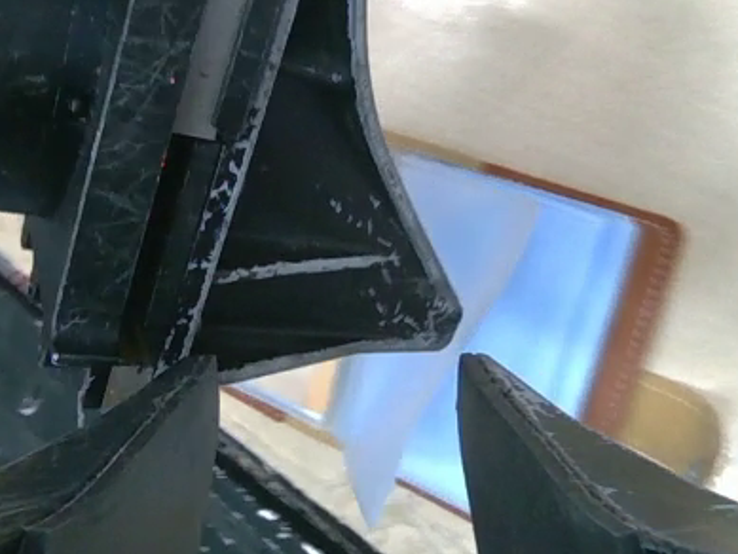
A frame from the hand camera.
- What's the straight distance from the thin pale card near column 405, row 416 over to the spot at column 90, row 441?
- around 6.6 in
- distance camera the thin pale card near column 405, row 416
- around 10.1 in
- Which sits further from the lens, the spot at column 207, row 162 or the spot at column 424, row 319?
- the spot at column 424, row 319
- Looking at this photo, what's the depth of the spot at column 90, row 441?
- around 3.9 in
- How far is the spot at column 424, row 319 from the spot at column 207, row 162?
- around 3.1 in
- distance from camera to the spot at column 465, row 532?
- around 10.2 in
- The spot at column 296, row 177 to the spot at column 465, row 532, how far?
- around 5.8 in
